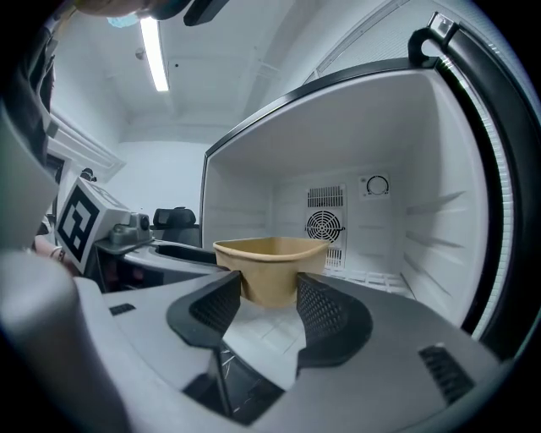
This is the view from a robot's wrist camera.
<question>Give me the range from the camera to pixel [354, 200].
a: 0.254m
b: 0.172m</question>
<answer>a</answer>
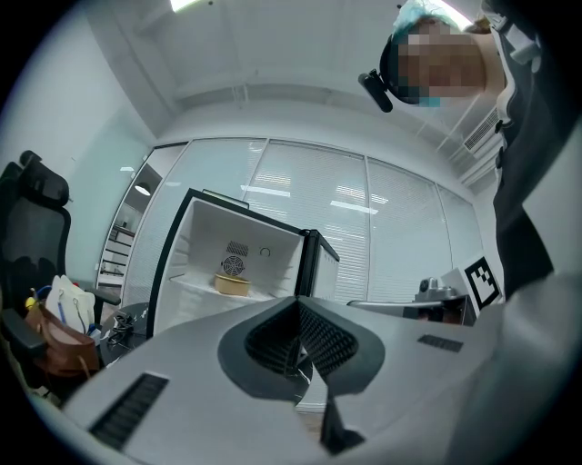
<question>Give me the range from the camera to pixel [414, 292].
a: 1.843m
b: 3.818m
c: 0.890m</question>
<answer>c</answer>
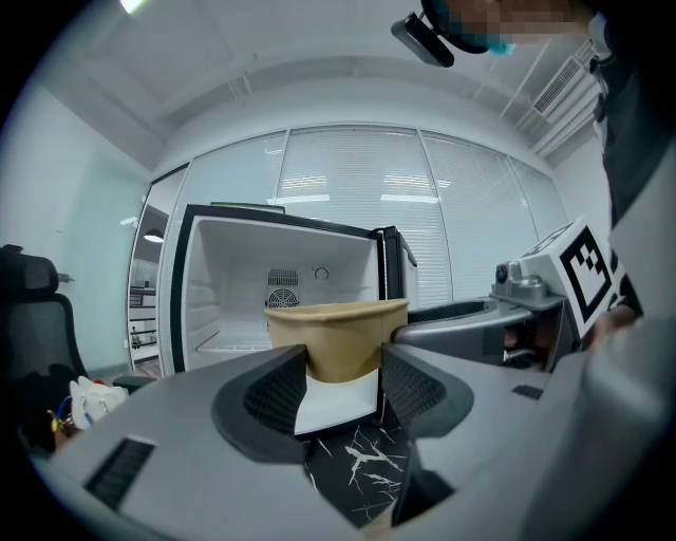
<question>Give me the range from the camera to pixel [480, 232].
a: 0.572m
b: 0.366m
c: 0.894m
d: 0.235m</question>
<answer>c</answer>
